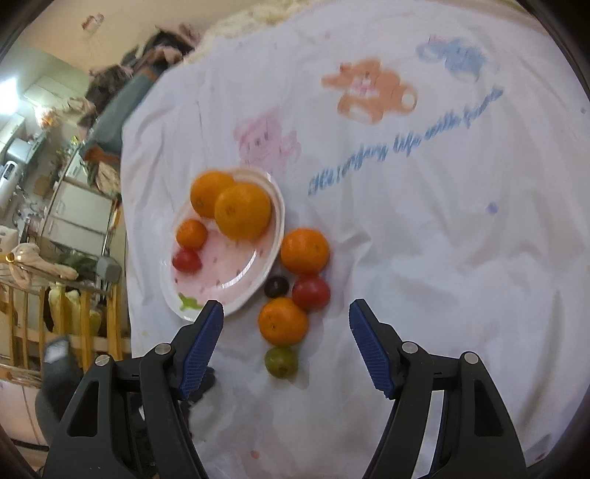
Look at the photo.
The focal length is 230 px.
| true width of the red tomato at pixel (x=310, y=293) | 3.3 cm. |
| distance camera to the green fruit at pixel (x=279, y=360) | 17.6 cm. |
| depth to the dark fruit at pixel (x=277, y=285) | 20.8 cm. |
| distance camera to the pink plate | 25.4 cm. |
